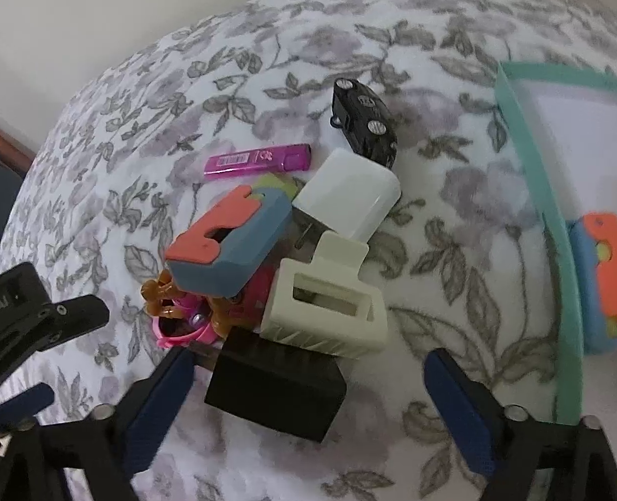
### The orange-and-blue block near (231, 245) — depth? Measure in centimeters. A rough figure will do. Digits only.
12

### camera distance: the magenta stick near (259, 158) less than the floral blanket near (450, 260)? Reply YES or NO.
NO

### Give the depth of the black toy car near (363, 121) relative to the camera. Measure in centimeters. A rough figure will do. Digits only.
15

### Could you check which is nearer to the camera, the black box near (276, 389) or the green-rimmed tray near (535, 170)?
black box

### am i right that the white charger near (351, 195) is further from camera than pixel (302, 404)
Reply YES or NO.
YES

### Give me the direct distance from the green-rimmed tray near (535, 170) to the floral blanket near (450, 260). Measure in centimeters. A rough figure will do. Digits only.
7

